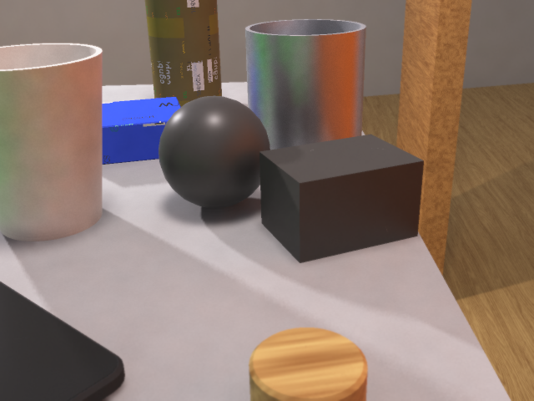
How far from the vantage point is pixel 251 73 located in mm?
406

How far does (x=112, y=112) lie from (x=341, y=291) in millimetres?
270

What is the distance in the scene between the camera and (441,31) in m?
1.459

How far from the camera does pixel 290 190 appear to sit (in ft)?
0.977

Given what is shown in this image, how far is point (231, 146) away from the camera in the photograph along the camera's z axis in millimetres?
330

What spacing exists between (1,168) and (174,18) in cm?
27.1

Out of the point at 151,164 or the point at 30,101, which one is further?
the point at 151,164

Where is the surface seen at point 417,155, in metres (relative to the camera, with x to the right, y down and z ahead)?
(0.430, -0.127, 1.718)

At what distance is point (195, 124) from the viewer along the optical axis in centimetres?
33.2

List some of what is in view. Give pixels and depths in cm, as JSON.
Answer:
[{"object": "ball", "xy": [213, 151], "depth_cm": 32.8}, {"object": "cup", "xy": [50, 139], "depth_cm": 30.7}]

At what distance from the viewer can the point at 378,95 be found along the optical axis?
409.7 centimetres

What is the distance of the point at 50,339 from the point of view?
0.236m

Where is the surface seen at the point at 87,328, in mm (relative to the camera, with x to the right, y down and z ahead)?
(-77, 55, 256)

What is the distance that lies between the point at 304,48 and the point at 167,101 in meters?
0.161

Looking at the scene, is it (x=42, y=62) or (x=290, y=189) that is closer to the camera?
(x=290, y=189)

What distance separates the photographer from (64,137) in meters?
0.311

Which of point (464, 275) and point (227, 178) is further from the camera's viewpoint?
point (464, 275)

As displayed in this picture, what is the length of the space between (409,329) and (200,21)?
38.0 cm
